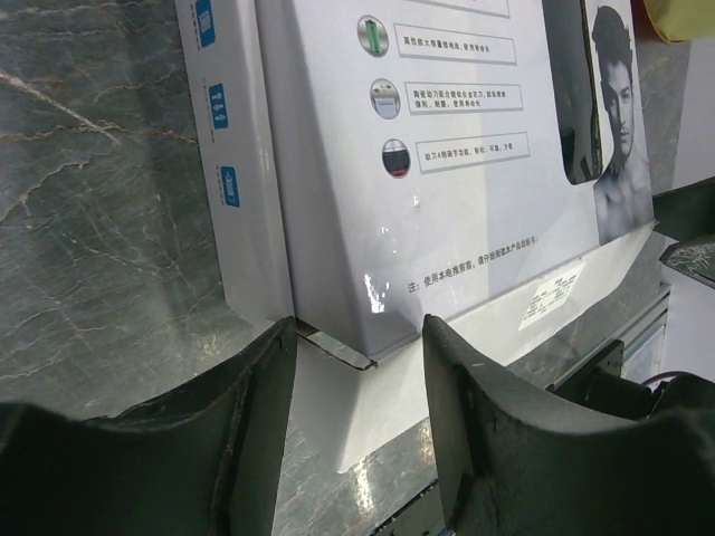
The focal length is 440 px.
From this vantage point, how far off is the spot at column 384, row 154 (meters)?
The depth is 0.140 m.
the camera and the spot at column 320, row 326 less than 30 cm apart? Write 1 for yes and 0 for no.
1
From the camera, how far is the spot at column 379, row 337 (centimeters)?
About 13.8 cm.
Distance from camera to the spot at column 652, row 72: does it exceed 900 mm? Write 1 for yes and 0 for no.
0
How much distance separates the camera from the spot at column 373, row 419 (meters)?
0.155 m, roughly.
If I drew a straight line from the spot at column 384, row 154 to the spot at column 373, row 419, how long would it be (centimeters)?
About 9.1 cm apart.
